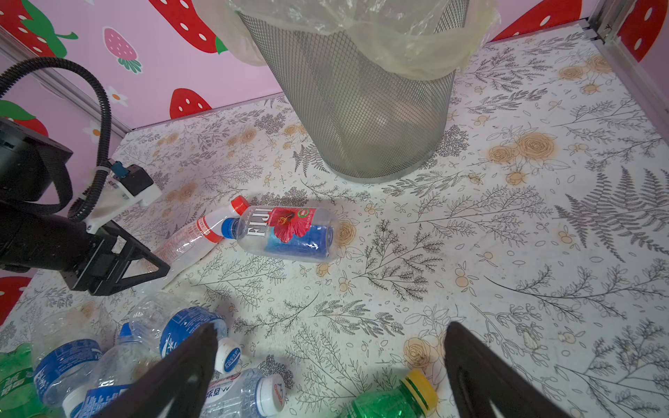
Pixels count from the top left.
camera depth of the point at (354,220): 13.7 inches
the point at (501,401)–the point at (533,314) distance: 9.3 inches
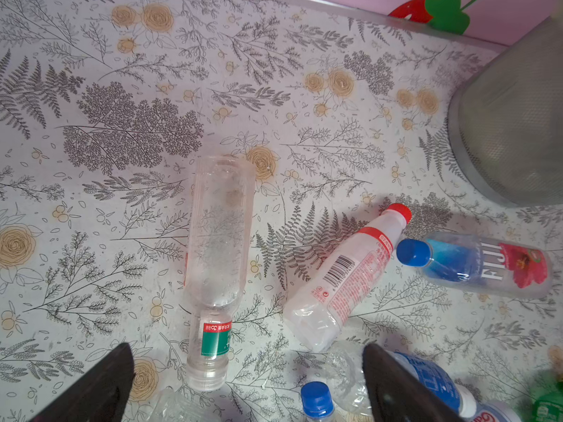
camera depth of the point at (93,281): 8.8 inches
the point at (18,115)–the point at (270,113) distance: 11.4 inches
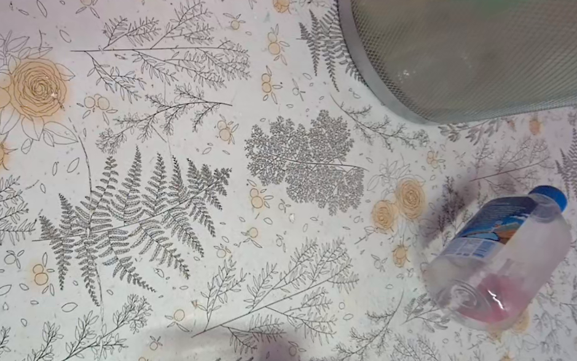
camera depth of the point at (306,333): 14.6 inches
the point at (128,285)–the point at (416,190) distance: 11.8 inches
